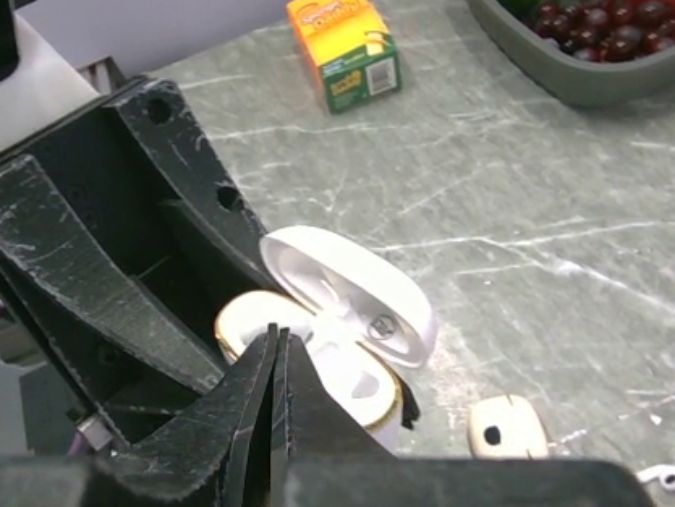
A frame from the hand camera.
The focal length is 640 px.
(1) How far is the spot at pixel (118, 357) away from the spot at pixel (8, 413)? Report lengths in cm.
Solution: Approximately 36.7 centimeters.
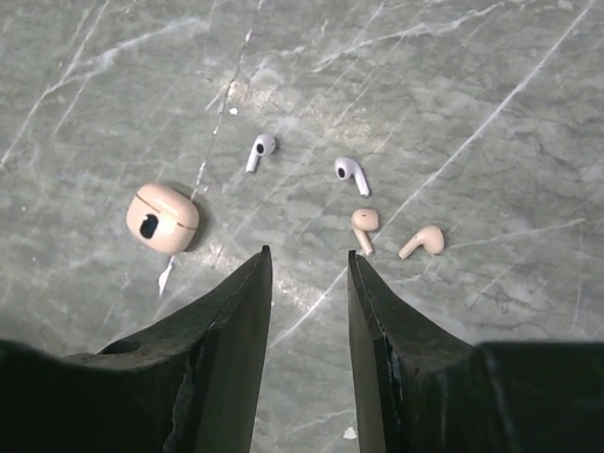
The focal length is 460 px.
(2) How far is the spot at pixel (351, 214) away from the spot at pixel (389, 54)? Report lengths in cm.
Solution: Approximately 11.2 centimeters.
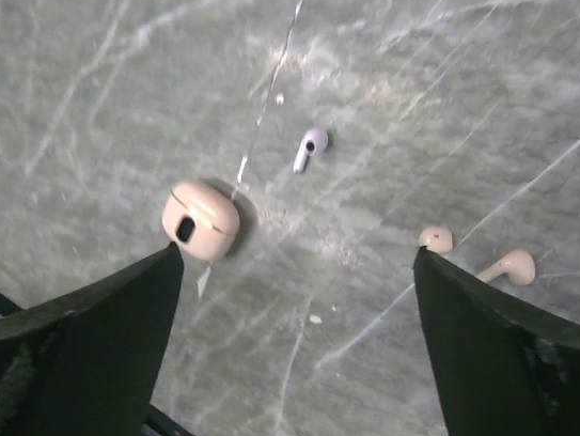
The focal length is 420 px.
(3) How far is the spot at pixel (460, 91) away from the spot at pixel (524, 251)? Report lengths in cm.
Solution: Approximately 9.2 centimeters.
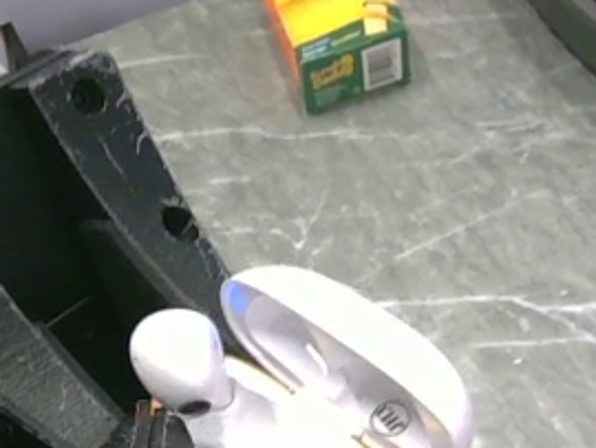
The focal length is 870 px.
(4) How far is the spot at pixel (71, 18) away from the spot at pixel (140, 261)? Report lengths in cm.
Solution: Approximately 59.2 centimeters.
